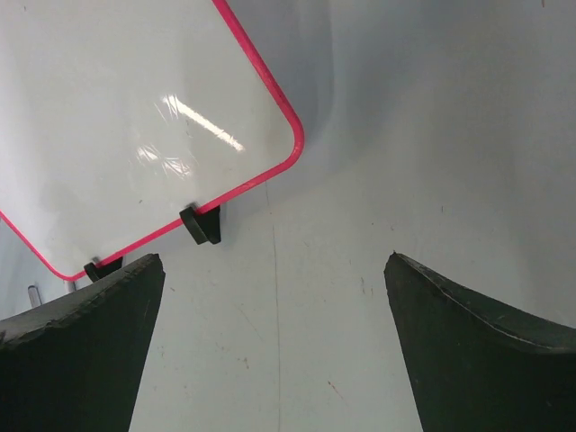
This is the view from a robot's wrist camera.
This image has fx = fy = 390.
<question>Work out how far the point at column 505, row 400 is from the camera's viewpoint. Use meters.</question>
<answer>0.074 m</answer>
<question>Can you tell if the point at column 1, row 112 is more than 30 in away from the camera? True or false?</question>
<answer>False</answer>
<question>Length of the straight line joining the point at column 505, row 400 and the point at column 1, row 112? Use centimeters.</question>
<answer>40.4 cm</answer>
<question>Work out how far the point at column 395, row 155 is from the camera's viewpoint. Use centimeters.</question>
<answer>24.4 cm</answer>
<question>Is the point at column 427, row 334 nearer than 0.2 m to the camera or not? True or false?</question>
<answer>True</answer>
